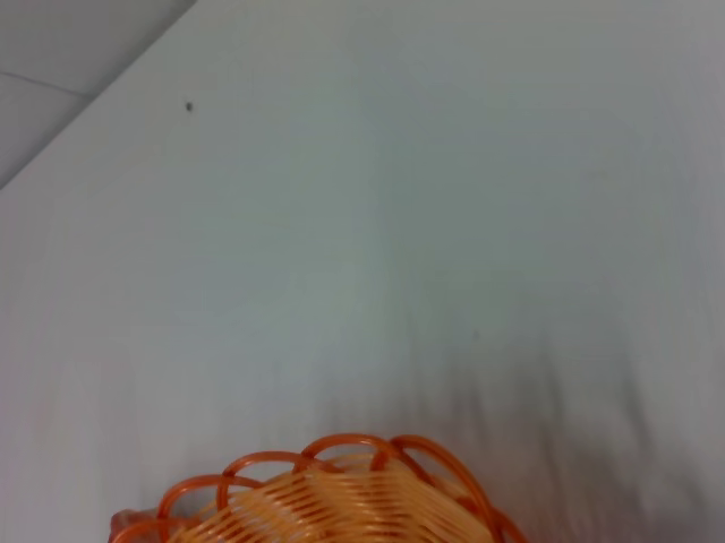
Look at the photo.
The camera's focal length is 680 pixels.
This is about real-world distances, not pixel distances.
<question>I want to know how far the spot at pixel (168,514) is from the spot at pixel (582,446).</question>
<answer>approximately 8.8 in</answer>
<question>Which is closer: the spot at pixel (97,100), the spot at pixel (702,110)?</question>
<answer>the spot at pixel (702,110)</answer>
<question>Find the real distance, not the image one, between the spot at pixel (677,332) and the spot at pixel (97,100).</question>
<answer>approximately 16.2 in</answer>
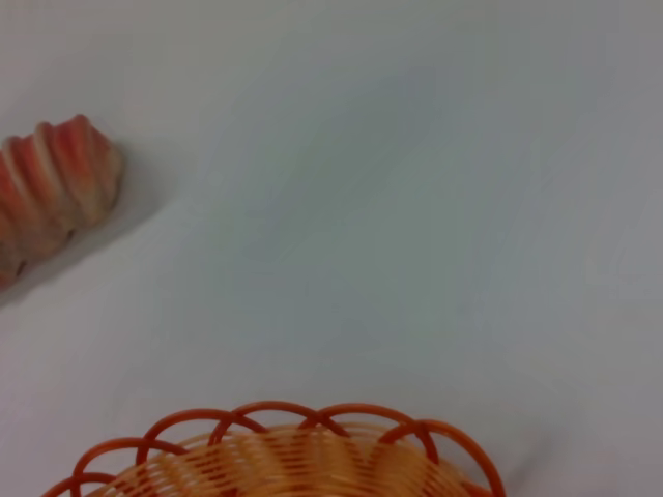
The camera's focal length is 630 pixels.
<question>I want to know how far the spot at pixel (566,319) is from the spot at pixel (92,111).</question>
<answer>approximately 11.3 in</answer>
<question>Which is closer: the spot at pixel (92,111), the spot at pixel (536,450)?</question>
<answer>the spot at pixel (536,450)</answer>
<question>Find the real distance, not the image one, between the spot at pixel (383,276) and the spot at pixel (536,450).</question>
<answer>approximately 3.7 in</answer>
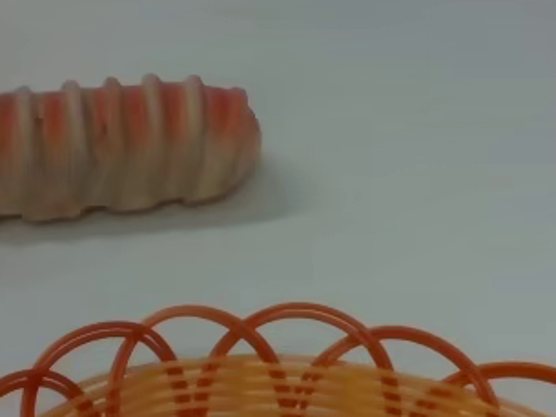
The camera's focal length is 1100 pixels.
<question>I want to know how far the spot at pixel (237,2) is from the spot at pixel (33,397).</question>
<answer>approximately 15.2 in</answer>
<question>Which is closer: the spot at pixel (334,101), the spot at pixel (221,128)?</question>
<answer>the spot at pixel (221,128)</answer>
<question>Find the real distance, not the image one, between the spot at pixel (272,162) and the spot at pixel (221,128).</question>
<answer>approximately 2.0 in</answer>
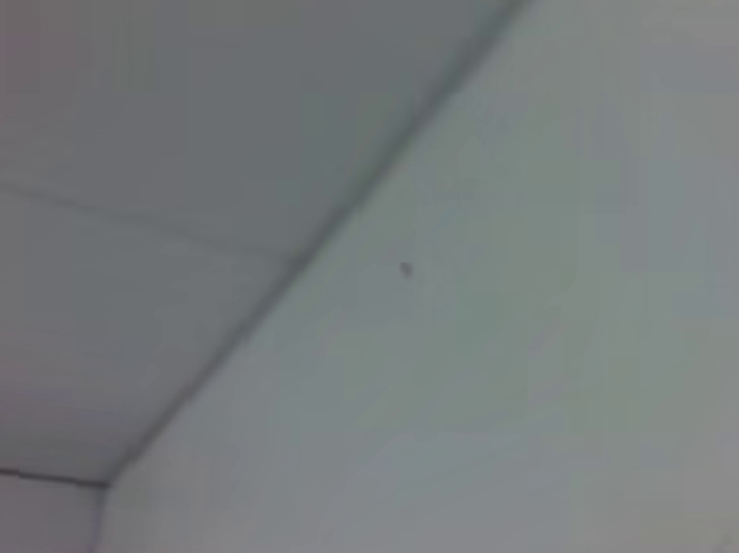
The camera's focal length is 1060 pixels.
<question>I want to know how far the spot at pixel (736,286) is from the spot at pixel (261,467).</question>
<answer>approximately 14.9 in</answer>
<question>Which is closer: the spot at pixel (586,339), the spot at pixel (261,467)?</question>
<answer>the spot at pixel (586,339)</answer>
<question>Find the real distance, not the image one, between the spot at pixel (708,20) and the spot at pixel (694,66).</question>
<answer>approximately 0.6 in</answer>
